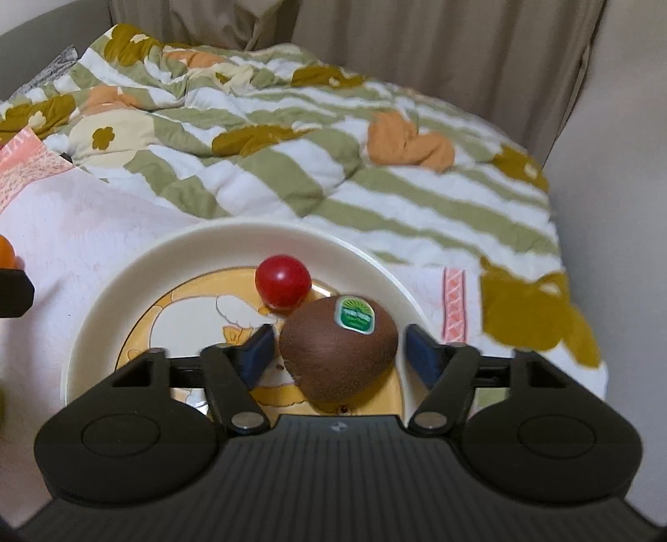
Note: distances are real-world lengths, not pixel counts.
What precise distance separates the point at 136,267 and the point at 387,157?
0.569 metres

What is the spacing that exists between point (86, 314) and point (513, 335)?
15.65 inches

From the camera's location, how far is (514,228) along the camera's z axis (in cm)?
55.2

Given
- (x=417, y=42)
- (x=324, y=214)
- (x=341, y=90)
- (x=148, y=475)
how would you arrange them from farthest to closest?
(x=417, y=42) → (x=341, y=90) → (x=324, y=214) → (x=148, y=475)

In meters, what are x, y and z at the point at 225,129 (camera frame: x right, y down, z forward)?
(-0.244, -0.276, 0.610)

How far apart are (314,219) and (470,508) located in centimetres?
48.5

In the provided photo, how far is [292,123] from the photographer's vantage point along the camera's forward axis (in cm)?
66.8

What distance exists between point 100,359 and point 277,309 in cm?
11.0

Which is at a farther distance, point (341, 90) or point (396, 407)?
point (341, 90)

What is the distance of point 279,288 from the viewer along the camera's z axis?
0.169 meters

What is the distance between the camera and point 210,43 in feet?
3.299

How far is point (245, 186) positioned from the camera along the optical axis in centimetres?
46.4

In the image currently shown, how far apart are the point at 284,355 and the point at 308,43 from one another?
4.167ft

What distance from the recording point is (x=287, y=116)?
680mm

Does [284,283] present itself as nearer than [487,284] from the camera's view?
Yes

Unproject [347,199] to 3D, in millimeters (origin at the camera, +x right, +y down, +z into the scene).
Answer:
(19, -104, 563)

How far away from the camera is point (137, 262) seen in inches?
6.05

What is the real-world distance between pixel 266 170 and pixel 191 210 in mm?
136

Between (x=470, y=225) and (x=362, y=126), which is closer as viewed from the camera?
(x=470, y=225)

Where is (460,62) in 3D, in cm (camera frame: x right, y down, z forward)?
(45.9, -72.2, 93.0)

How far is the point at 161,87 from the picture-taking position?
0.700 meters

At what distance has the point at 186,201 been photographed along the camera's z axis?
43.6cm

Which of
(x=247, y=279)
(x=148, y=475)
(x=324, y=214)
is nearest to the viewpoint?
(x=148, y=475)
